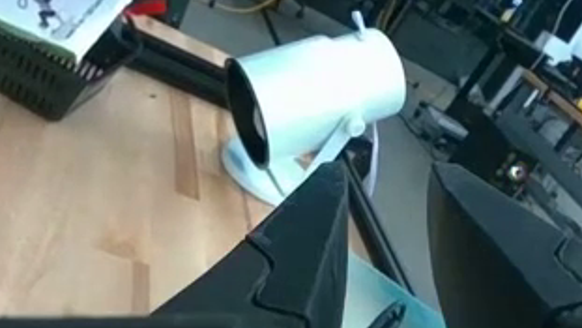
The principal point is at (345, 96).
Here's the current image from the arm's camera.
[request] Report x, y, z in cm for the white cylinder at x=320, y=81, relative to the camera, with axes x right, y down, z forward.
[reply] -2.0, -0.9, 54.9
